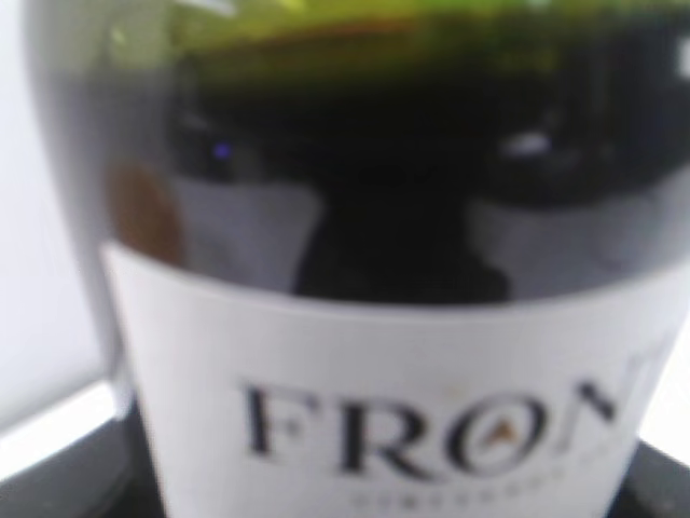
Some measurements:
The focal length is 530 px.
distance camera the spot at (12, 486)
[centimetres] Close to 6.6 centimetres.
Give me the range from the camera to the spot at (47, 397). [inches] Around 11.2 inches.
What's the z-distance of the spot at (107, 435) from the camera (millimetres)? It's about 81 millimetres away.
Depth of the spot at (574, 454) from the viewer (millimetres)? The spot at (574, 454) sits about 61 millimetres away.
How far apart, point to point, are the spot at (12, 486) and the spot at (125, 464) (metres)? I get 0.013 metres.
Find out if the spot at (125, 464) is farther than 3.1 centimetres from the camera Yes.
